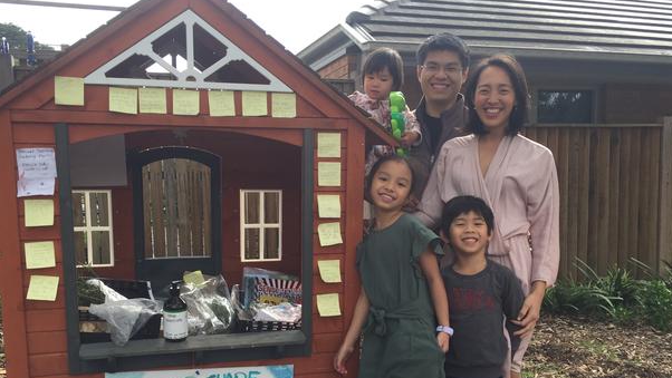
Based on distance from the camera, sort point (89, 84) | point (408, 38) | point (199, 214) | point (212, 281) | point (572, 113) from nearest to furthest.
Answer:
point (89, 84), point (212, 281), point (199, 214), point (408, 38), point (572, 113)

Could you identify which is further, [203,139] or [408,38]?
[408,38]

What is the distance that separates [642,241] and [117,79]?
18.7ft

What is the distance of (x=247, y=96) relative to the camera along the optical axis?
2.14m

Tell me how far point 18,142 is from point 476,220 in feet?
6.14

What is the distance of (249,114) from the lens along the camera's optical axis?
7.04 ft

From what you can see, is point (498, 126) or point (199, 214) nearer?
point (498, 126)

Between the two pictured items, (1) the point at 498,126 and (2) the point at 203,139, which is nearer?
(1) the point at 498,126

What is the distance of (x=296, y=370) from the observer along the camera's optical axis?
92.2 inches

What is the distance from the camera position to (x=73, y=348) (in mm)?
2043

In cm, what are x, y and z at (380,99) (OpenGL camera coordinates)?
(26, 52, -286)

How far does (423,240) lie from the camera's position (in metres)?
2.10

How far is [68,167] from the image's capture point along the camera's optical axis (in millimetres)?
1982

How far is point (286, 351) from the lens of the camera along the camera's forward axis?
2.29 meters

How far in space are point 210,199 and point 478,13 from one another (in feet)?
16.0

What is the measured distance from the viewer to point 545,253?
214 centimetres

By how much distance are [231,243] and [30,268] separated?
137cm

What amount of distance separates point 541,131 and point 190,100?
4228mm

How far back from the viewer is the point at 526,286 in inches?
85.3

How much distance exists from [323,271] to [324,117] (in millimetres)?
712

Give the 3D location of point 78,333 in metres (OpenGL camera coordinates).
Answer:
(-1.08, -0.61, -2.05)

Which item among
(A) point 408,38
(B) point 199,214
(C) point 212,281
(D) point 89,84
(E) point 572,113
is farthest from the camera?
(E) point 572,113

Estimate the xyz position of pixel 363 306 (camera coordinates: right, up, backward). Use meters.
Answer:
(0.13, -0.55, -2.31)
